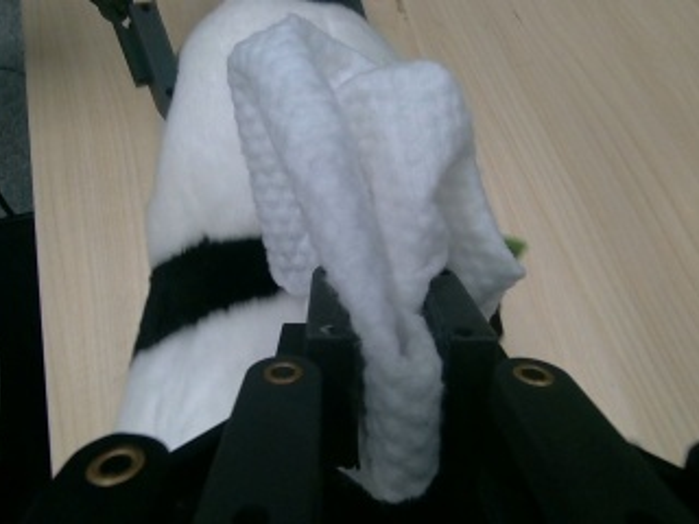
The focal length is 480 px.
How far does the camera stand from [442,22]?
0.345 metres

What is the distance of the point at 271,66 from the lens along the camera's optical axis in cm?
9.3

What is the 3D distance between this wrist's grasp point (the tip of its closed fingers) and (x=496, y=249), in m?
0.034

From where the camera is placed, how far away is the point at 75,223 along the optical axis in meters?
0.266

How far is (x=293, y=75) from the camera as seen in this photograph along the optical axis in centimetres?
9.2

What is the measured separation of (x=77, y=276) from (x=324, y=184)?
222 millimetres

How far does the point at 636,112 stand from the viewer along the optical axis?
32.3 cm

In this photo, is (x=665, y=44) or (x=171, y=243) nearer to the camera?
(x=171, y=243)

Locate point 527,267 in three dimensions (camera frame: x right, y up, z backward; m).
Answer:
(0.101, -0.003, -0.274)

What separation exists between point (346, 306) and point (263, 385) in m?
0.025

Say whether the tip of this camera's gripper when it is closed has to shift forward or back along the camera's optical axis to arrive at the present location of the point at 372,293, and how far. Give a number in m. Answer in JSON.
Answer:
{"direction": "back", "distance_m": 0.028}

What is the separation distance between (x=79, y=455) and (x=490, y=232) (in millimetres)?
96

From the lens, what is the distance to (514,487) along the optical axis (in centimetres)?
6.4

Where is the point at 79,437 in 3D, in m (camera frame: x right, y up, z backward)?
(-0.131, -0.085, -0.224)

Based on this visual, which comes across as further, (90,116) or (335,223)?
(90,116)

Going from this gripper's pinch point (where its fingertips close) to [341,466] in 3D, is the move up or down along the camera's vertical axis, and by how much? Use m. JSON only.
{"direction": "down", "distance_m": 0.029}

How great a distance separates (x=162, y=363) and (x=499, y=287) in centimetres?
9.3

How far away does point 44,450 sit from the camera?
315 mm

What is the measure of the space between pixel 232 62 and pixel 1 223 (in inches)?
17.70

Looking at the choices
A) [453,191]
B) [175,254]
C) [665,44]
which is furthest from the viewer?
[665,44]

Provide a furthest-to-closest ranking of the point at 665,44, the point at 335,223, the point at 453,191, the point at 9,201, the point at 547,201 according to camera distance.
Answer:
1. the point at 9,201
2. the point at 665,44
3. the point at 547,201
4. the point at 453,191
5. the point at 335,223

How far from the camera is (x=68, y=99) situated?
0.300m

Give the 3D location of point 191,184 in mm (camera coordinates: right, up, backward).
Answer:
(-50, 24, -147)

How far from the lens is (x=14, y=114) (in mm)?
1071

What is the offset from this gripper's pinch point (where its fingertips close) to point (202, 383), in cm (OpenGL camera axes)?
(-4.3, -2.5, -1.0)

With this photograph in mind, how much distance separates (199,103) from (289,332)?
3.77 inches

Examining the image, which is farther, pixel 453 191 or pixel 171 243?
pixel 171 243
